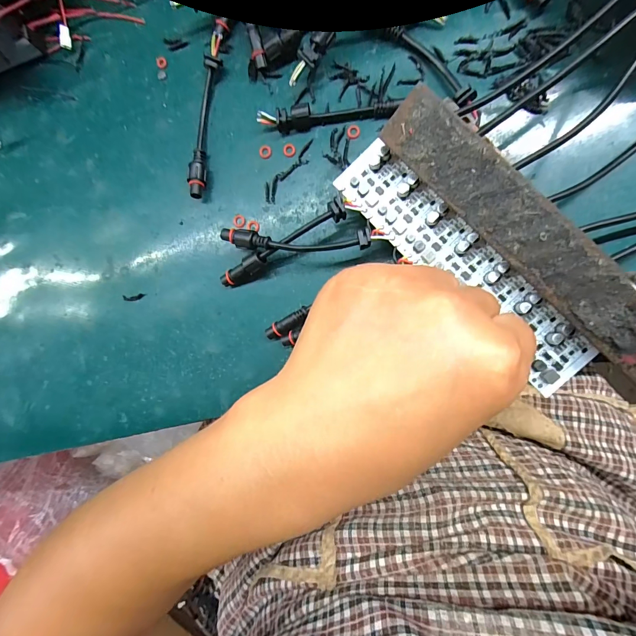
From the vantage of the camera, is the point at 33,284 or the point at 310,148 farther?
the point at 33,284

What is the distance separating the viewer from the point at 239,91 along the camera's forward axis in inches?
9.44

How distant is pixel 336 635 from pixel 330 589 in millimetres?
40

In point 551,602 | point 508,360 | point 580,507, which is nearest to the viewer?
point 508,360

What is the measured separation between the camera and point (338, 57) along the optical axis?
0.23 metres

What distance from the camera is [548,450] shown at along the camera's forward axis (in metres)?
0.29

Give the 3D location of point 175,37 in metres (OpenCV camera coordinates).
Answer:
(-0.102, -0.200, 0.244)

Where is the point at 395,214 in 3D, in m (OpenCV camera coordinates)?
(0.046, -0.062, 0.203)

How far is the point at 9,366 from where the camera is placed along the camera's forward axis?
27.2 cm

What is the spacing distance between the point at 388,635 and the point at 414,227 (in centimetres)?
21.3

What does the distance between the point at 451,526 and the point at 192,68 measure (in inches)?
14.22

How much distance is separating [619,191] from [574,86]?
71 mm

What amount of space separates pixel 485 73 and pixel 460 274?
130mm

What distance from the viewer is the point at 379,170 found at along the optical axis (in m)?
0.21

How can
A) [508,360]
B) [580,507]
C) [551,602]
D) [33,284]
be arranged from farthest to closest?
1. [33,284]
2. [580,507]
3. [551,602]
4. [508,360]

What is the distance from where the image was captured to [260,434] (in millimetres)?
126

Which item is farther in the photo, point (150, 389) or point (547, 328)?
point (150, 389)

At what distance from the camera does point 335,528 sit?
0.24 m

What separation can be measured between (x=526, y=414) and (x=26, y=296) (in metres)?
0.41

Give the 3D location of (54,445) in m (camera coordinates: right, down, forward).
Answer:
(-0.200, 0.097, 0.259)

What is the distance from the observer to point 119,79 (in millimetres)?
252

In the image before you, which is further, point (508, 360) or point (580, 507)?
point (580, 507)

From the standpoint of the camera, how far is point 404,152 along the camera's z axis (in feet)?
0.60
